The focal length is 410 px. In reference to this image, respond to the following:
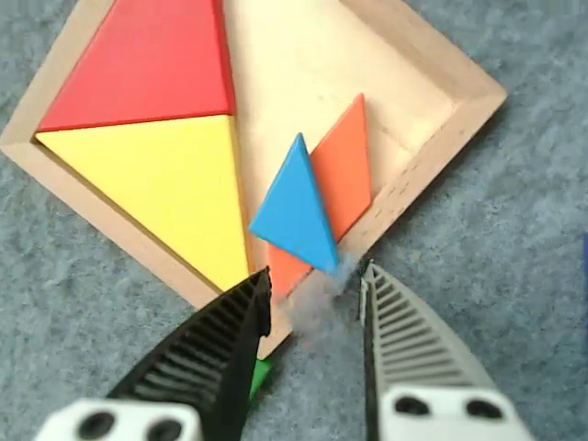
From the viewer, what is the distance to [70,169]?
0.469 ft

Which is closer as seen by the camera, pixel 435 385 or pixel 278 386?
pixel 435 385

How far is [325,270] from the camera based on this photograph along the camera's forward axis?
0.134m

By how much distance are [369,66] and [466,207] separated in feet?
0.182

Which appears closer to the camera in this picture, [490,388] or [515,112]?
[490,388]

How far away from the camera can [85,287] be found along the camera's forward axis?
0.161 metres

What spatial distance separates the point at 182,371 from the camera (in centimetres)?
8.7

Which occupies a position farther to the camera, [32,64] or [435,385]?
[32,64]

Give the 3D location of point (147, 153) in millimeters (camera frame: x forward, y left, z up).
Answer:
(137, 48, 22)

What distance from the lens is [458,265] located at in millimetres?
142

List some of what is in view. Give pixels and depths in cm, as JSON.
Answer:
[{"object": "orange parallelogram", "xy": [344, 174], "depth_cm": 13.1}, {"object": "red triangle", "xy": [148, 60], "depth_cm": 13.1}, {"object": "small blue triangle", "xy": [296, 207], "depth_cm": 12.9}, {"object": "square wooden tray", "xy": [432, 69], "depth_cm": 12.5}, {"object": "yellow triangle", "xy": [157, 183], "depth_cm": 13.8}]

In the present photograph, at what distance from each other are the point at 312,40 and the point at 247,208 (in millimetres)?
58

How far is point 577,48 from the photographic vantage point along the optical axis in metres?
0.124

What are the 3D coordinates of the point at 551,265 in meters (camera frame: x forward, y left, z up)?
(0.138, -0.085, -0.015)

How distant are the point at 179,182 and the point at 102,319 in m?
0.068

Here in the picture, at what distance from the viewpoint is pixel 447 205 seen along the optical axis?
13.8 cm

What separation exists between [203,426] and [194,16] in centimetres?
11.3

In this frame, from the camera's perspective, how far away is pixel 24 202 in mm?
156
